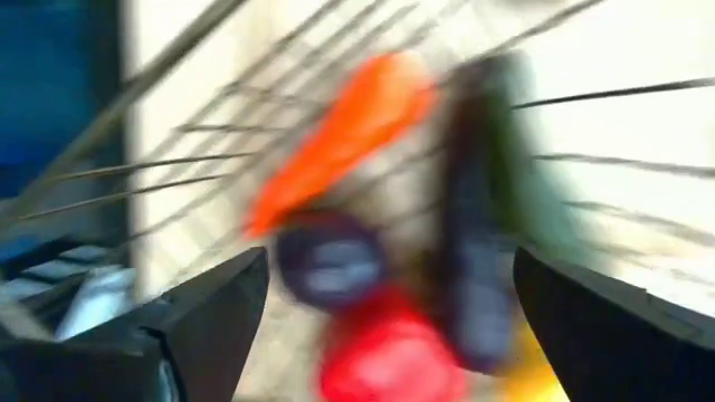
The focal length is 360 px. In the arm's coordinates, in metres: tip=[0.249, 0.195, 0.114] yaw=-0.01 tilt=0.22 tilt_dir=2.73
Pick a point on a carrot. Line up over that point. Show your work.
Carrot: at (340, 133)
Going straight down, the gripper lands at: (416, 179)
Offset right in the picture ≈ -0.037 m
Offset up in the picture ≈ 0.032 m
Picture right, in the arm's axes = (cos(yaw), sin(yaw)) = (cos(-0.01), sin(-0.01)) = (1.000, -0.010)
Picture up, in the arm's axes = (-sin(yaw), cos(yaw)) = (0.010, 1.000)
Move = offset right × picture right + offset up × picture up = -0.037 × (1.000, -0.010) + 0.032 × (0.010, 1.000) = (-0.037, 0.032) m
New position = tip + move = (0.249, 0.195) + (-0.037, 0.032) = (0.212, 0.227) m
Length of the move = √((-0.037)² + 0.032²) = 0.049 m
Lined up already (within 0.02 m)? 0.049 ≥ 0.02, so no
